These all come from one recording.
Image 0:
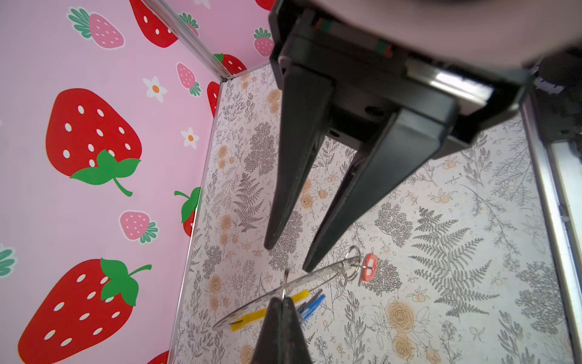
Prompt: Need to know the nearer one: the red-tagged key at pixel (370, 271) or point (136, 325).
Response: The red-tagged key at pixel (370, 271)

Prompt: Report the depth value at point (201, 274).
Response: 55.2cm

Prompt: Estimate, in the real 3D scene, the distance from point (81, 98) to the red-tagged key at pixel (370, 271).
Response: 66.6cm

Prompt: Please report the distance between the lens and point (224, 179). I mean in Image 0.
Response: 60.5cm

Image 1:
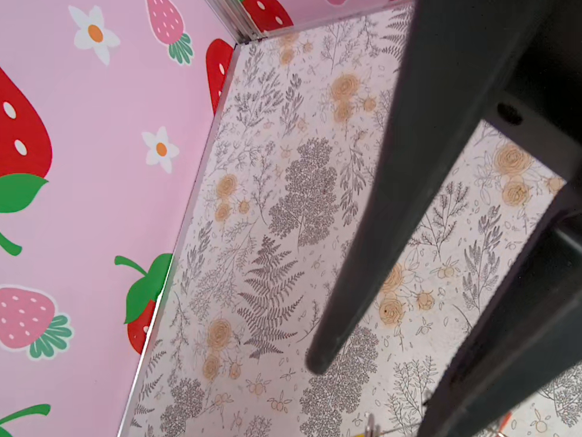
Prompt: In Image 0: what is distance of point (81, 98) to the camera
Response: 43.0cm

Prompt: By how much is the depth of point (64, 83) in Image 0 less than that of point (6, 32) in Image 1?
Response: 12.2cm

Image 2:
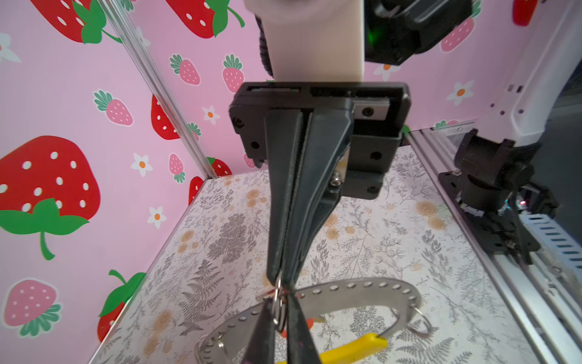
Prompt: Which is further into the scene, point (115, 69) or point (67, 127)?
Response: Point (115, 69)

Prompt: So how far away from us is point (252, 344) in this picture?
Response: 6.6cm

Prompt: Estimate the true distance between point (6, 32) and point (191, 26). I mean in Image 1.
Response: 27.5cm

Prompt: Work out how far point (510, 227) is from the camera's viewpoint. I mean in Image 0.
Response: 29.5cm

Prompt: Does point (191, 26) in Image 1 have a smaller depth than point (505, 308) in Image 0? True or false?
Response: False

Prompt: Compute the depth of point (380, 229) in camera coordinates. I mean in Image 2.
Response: 42.9cm

